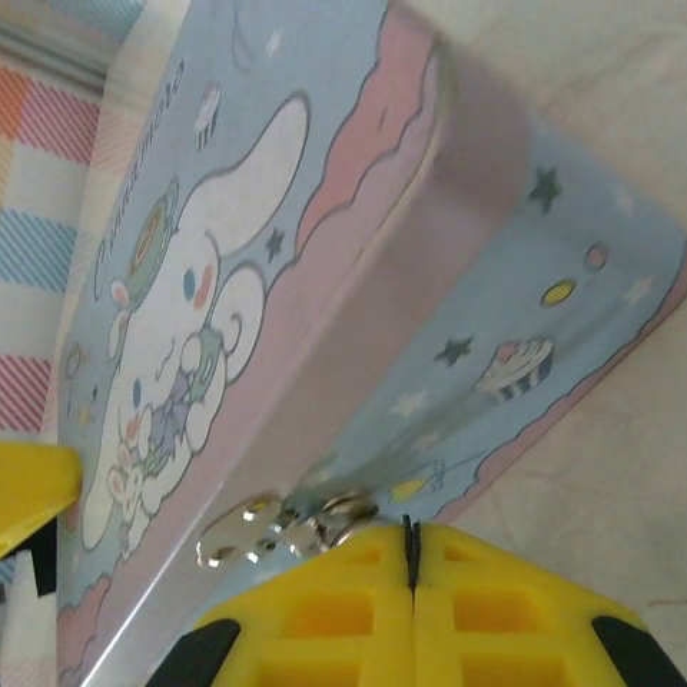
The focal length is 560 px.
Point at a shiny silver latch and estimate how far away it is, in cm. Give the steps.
Location: (259, 525)
Endpoints: (201, 535), (377, 513)
Size in pixels = √((377 - 201)² + (535 - 513)²) = 177 px
True size ≈ 3.6 cm
Depth = focal length × true size / size in pixels = 560 × 3.6 / 177 = 11.4 cm
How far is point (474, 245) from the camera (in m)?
0.08
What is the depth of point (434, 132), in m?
0.07
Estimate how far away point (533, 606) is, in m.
0.07
